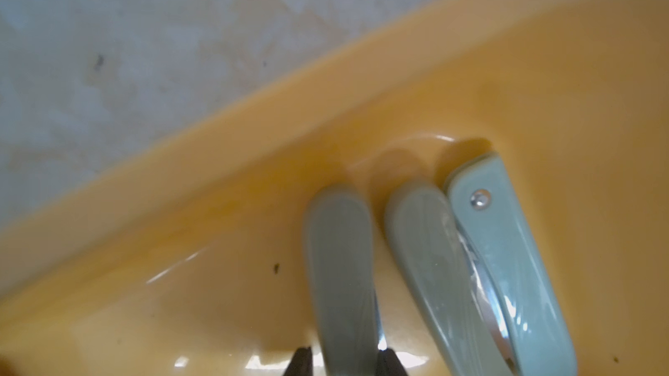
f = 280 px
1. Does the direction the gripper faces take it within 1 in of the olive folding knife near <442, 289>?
Nope.
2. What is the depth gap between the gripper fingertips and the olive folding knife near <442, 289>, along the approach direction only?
About 9 mm, forward only.
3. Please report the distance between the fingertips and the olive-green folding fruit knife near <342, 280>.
Approximately 31 mm.
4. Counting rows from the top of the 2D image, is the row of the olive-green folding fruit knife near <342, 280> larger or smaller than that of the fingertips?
The row number is smaller for the olive-green folding fruit knife near <342, 280>.
